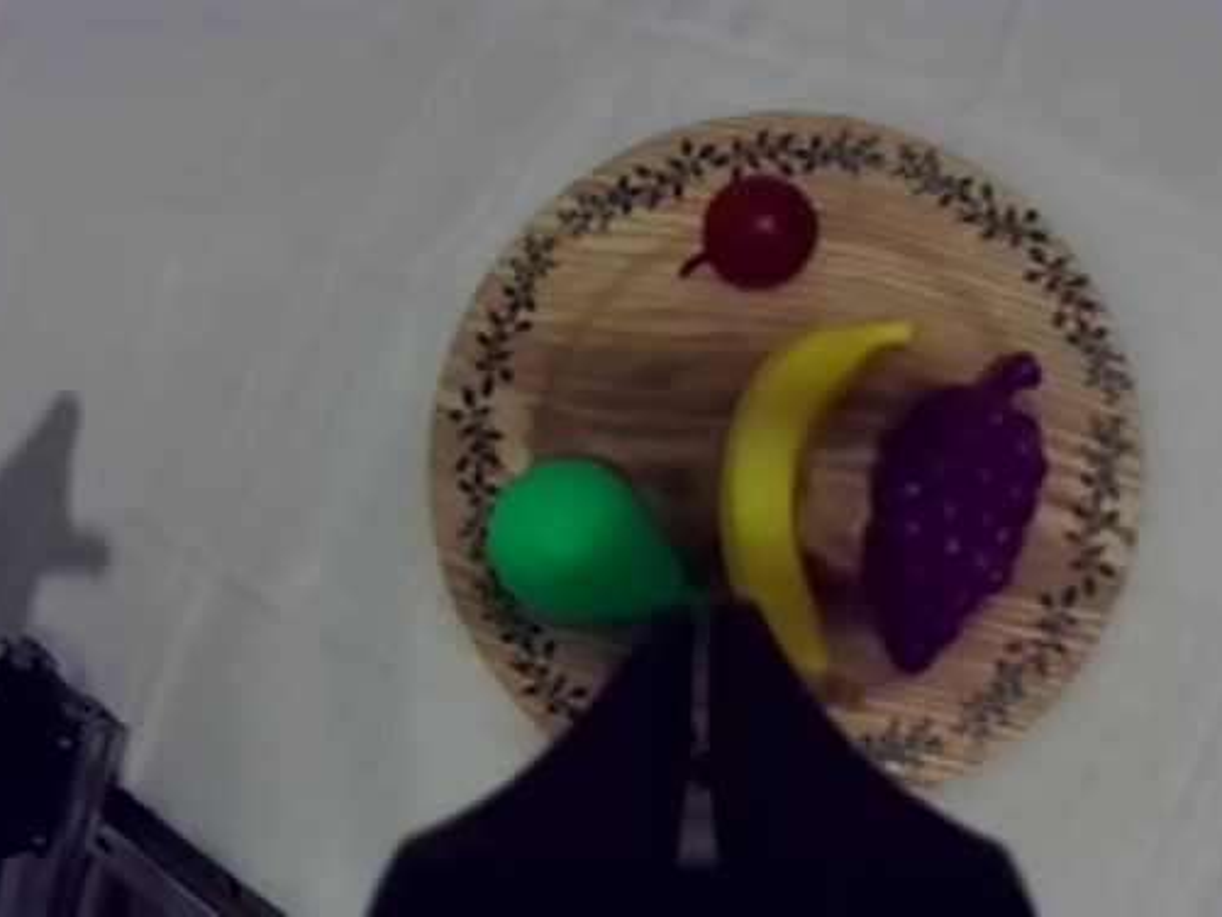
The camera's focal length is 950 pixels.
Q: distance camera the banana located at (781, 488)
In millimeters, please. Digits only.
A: 364
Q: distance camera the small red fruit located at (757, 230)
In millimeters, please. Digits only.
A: 372
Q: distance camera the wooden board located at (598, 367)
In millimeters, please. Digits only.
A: 408
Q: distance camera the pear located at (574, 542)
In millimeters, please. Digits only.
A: 347
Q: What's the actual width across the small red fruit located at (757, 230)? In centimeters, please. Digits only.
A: 4.8
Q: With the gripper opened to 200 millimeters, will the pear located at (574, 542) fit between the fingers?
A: yep
